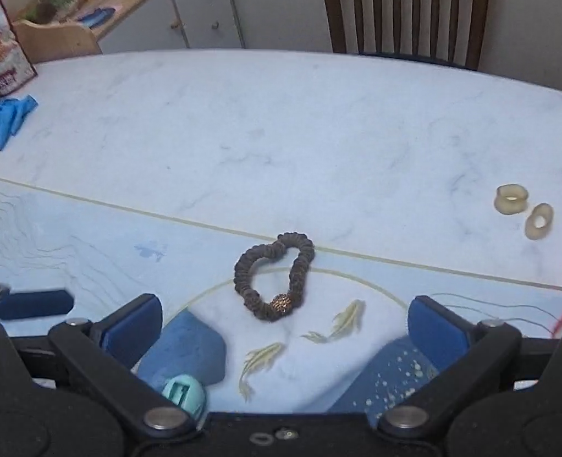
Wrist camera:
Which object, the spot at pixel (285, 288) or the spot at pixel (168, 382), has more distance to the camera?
The spot at pixel (285, 288)
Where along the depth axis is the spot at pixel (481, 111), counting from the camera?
About 42.1 cm
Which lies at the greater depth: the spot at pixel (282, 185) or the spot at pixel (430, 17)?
The spot at pixel (430, 17)
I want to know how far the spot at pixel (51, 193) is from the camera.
About 46.4 cm
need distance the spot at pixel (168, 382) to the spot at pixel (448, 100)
About 41.6 cm
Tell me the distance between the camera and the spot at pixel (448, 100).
About 43.9 cm
